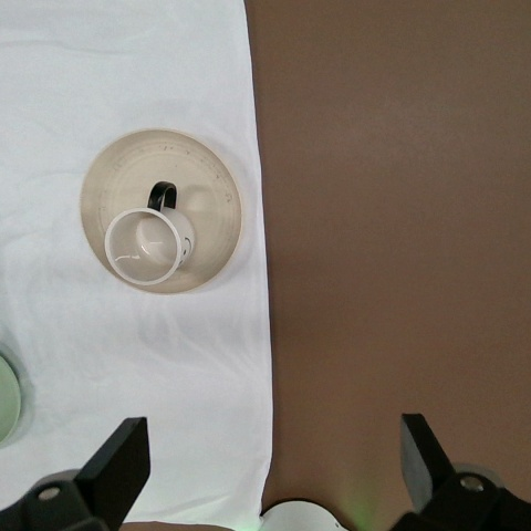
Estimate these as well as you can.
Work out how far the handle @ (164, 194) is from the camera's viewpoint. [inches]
The handle @ (164, 194) sits about 21.0 inches away.

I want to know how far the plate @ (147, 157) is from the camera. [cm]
The plate @ (147, 157) sits about 58.4 centimetres away.

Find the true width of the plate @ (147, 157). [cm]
Close to 22.3 centimetres.

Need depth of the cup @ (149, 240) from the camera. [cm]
That's 60.6 centimetres.

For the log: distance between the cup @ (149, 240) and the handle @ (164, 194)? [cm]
My estimate is 10.1 centimetres.

